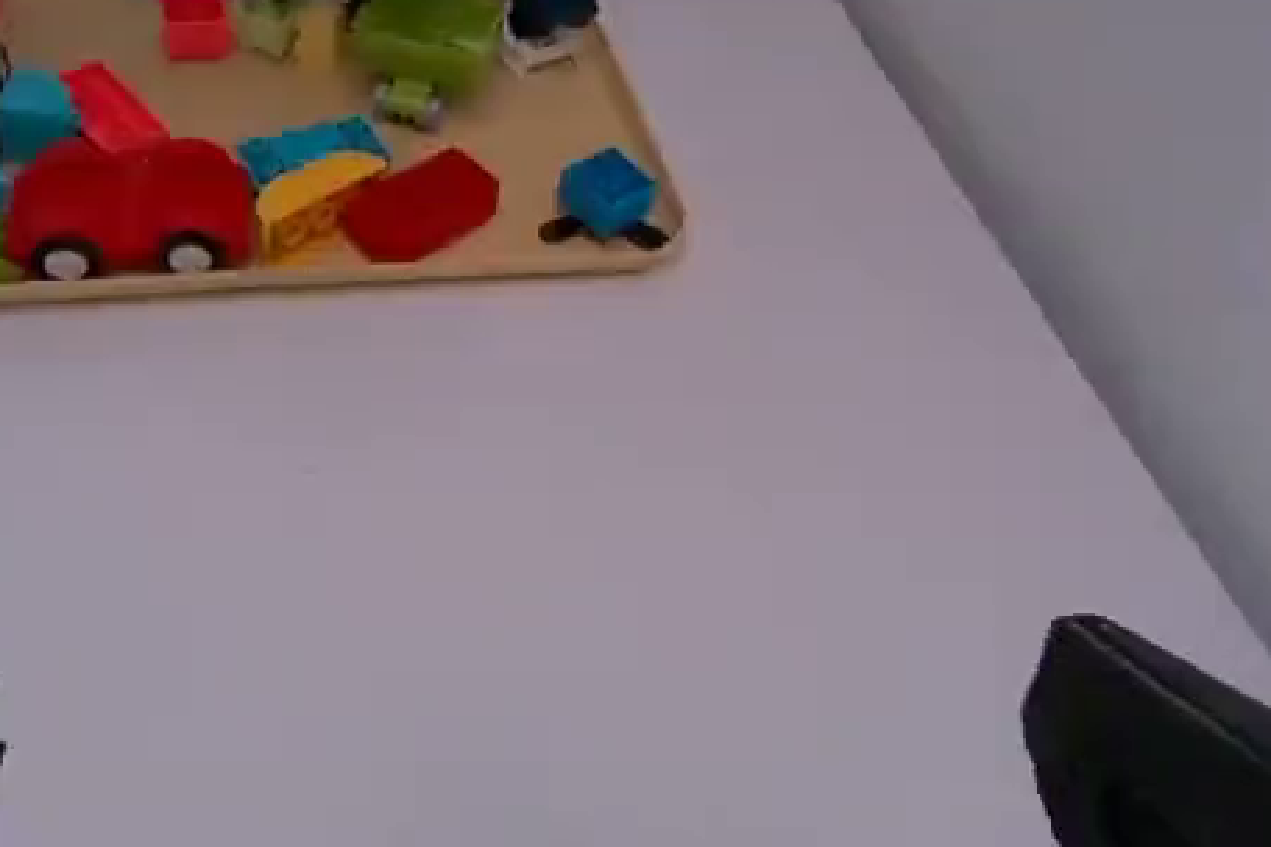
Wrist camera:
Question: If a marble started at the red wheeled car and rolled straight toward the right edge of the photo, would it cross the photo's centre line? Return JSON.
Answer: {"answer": "yes"}

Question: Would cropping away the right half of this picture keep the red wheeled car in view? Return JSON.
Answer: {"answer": "yes"}

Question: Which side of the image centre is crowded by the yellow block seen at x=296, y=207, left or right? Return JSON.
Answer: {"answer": "left"}

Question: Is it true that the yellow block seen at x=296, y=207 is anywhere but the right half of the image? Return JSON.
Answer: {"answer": "yes"}

